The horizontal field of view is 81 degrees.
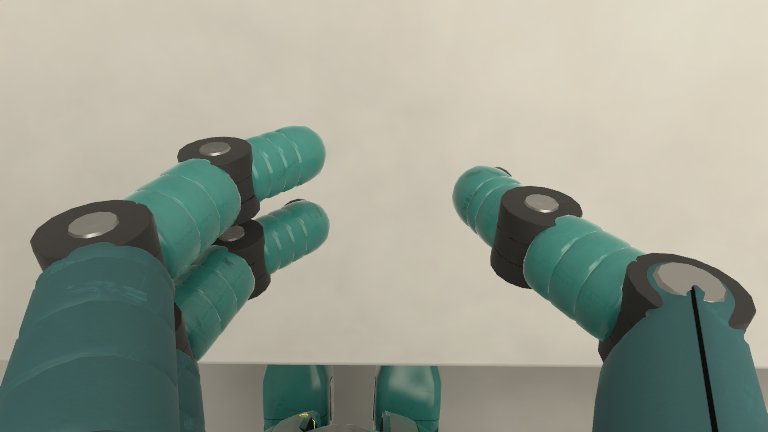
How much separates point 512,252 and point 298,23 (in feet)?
0.815

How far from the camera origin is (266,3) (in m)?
0.288

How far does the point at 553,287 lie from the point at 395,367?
69.3 cm

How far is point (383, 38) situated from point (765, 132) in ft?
0.957

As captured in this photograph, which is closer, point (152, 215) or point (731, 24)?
point (152, 215)

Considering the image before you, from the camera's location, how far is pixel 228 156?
0.099m

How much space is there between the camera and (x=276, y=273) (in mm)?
403

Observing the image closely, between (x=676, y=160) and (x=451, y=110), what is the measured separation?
0.181m

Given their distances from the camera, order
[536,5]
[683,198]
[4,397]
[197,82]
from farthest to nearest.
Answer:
[683,198], [197,82], [536,5], [4,397]

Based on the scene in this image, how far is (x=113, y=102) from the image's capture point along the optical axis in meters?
0.321

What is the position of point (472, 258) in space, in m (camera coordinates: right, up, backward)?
(0.078, -0.037, -0.394)

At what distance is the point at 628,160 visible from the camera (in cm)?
34.6

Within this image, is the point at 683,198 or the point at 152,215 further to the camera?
the point at 683,198

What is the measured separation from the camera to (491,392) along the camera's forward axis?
3.830 feet

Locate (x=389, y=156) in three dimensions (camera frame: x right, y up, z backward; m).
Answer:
(0.004, 0.045, -0.344)

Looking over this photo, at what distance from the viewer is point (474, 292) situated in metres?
0.415

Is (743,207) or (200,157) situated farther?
(743,207)

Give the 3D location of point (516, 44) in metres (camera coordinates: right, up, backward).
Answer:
(0.089, 0.115, -0.302)

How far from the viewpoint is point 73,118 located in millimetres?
328

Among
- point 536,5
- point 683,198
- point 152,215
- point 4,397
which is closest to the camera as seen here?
point 4,397

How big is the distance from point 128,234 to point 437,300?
1.207ft

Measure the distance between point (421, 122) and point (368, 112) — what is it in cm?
3.9

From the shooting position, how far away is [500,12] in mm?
291
